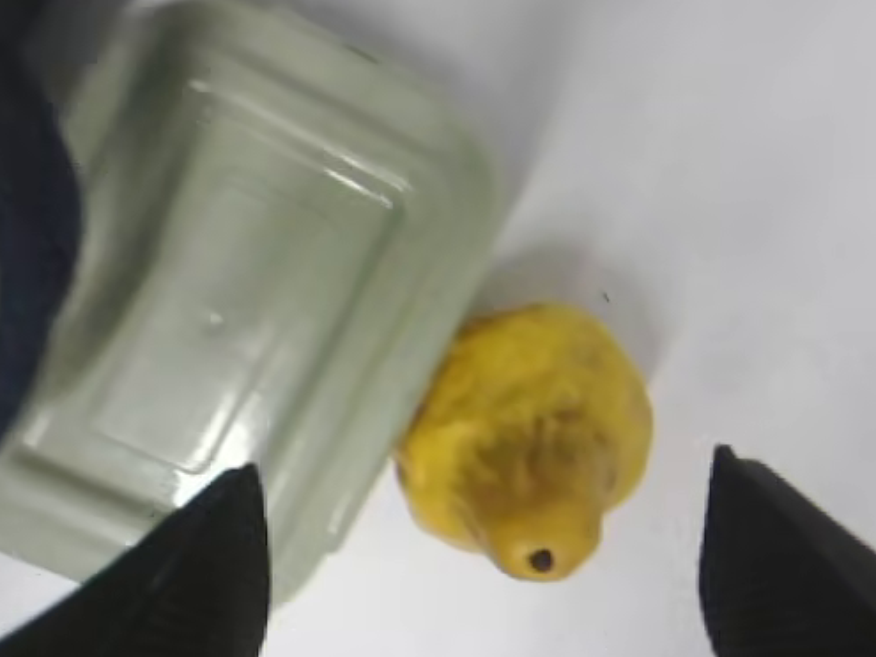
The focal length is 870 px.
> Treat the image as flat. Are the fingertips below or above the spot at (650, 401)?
below
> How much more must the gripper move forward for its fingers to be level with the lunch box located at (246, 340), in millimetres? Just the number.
89
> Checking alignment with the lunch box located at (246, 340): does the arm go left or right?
left
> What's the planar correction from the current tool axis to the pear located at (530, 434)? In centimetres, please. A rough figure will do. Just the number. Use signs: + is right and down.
(1, 3)
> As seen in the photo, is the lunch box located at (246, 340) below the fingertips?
no
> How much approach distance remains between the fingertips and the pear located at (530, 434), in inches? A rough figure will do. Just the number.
3
